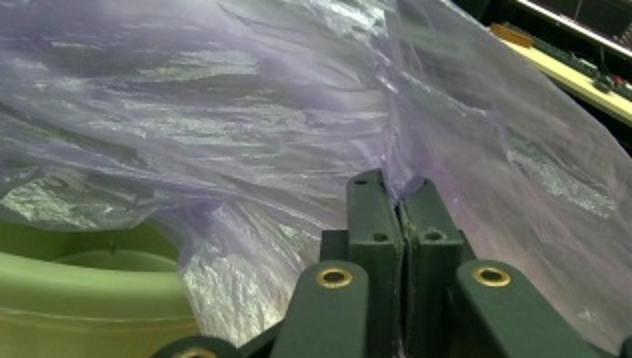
Let me know how far beyond the spot at pixel (457, 257) the spot at pixel (187, 129) sits along the viewing direction. In centimeters, please. Reply in plain English.
Answer:
That's about 6.7 cm.
How far are the spot at pixel (449, 155) and the spot at pixel (385, 79) from each other (centimeters)? Reply in plain English.
Answer:
~3.3 cm
does the spot at pixel (449, 155) sit further than 20 cm away from the lens
Return a boolean.
Answer:
false
Estimate the distance that separates the spot at pixel (187, 129) and the spot at pixel (235, 69). In centimeters, please. Reply in plain English.
Answer:
The distance is about 2.7 cm.
Which of the two, the spot at pixel (235, 69) or the spot at pixel (515, 31), is further from the camera? Reply in plain English.
Answer:
The spot at pixel (515, 31) is the farther one.
What's the camera's distance to the spot at pixel (385, 79) (centimeters)? Reply in plain English.
Answer:
I'd say 14.2 cm.
Not the pixel distance, the real one: how far is the spot at pixel (457, 257) from the spot at pixel (83, 75) (centimeters)? Reply in plain English.
Answer:
About 14.4 cm.
